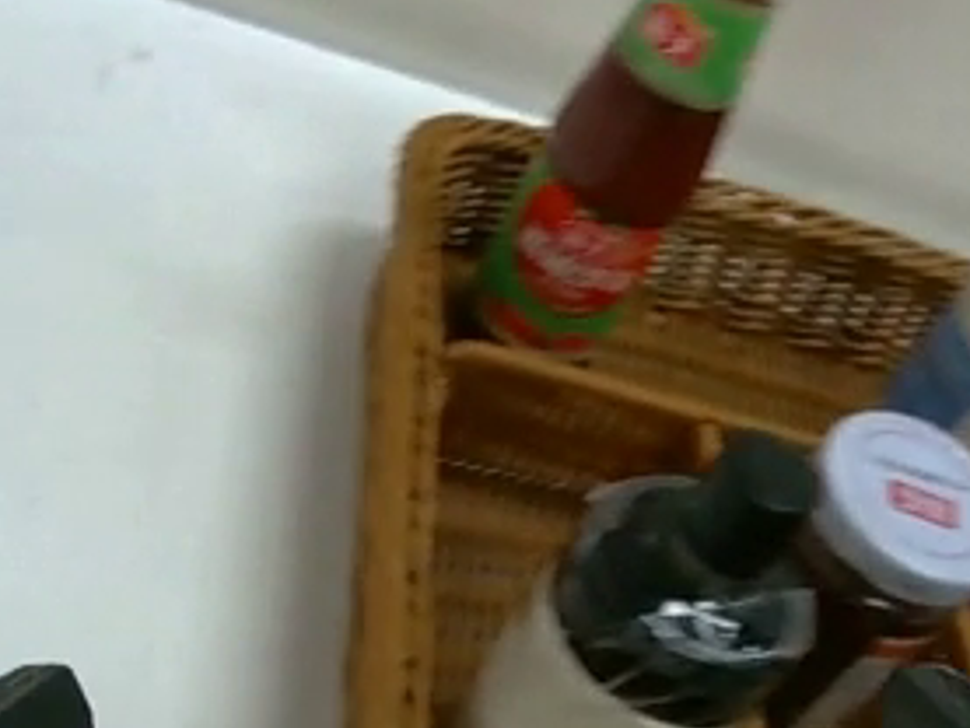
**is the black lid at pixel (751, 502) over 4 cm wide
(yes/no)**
no

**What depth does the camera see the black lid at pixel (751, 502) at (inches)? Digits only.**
11

